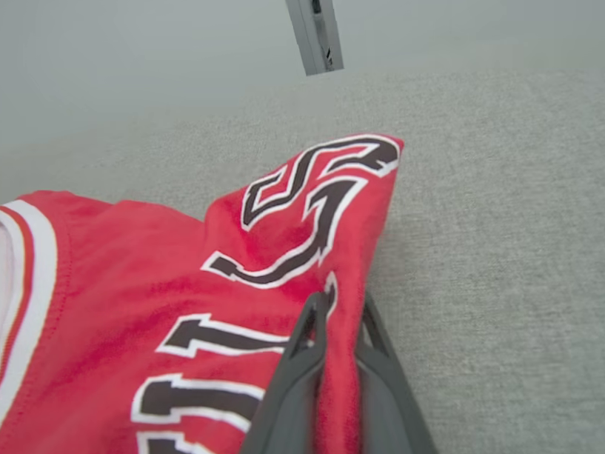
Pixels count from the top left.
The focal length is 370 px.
Query: closer to camera: the spot at pixel x=196, y=149 or the spot at pixel x=499, y=121?
Result: spot at pixel x=499, y=121
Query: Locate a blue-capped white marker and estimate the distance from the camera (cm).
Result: blue-capped white marker not visible
Query: How far does the spot at pixel x=137, y=133 lie from the point of view of this shot in cm?
Result: 34.2
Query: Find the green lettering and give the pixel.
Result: no green lettering visible
Query: Tell me the distance between the block lettering at pixel x=304, y=195 and the spot at pixel x=348, y=56. (Unit: cm)
Result: 59.2
